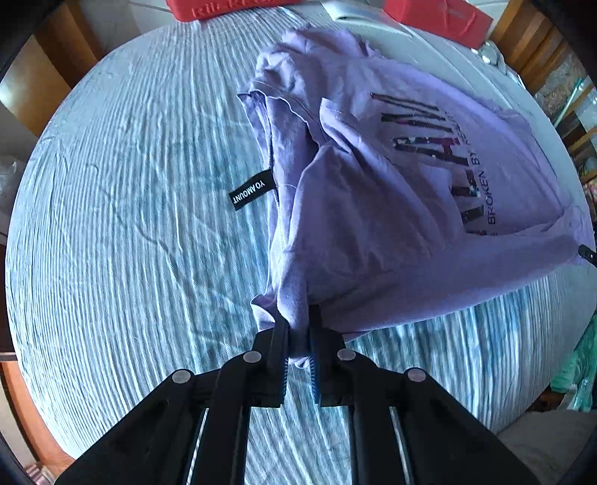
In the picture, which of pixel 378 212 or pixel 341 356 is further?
pixel 378 212

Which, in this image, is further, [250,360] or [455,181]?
[455,181]

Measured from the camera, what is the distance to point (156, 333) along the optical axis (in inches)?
5.88

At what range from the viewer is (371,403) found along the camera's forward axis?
54mm

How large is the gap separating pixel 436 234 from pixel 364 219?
2.35 inches

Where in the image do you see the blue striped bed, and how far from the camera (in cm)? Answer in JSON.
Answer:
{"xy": [130, 243], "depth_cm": 16.3}

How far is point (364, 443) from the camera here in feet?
0.14

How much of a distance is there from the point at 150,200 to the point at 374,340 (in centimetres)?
21.7

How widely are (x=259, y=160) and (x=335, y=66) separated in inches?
6.82

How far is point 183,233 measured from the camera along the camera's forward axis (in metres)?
0.17

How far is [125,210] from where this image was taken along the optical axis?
16.9 centimetres

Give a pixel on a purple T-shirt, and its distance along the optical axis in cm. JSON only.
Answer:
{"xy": [373, 208], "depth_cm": 15.5}

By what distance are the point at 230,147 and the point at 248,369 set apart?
17.8 cm

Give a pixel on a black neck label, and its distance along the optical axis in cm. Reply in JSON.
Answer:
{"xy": [250, 189], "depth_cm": 16.5}

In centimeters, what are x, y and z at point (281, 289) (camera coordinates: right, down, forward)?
(-0.8, 1.8, 12.1)

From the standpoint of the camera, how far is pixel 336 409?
0.14 metres

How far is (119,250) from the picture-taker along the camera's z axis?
16.1cm

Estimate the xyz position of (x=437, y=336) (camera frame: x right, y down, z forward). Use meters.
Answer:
(0.114, 0.066, 0.152)

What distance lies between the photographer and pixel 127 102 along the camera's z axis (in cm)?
20.1

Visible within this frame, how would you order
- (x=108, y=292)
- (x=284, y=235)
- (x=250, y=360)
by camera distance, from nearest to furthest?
(x=250, y=360) → (x=284, y=235) → (x=108, y=292)
